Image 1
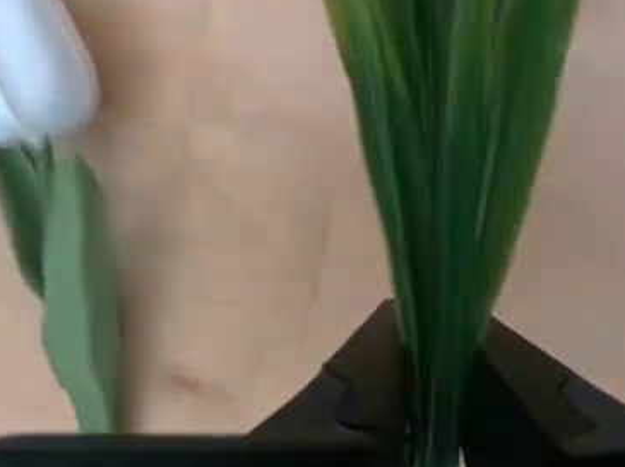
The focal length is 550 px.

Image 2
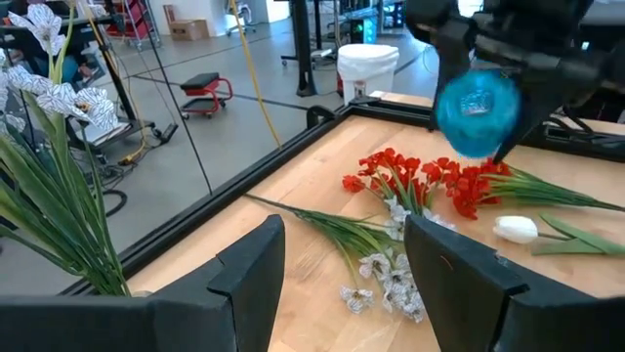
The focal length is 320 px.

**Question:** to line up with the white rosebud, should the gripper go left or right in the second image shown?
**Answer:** right

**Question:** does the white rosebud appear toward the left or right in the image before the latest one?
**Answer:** left

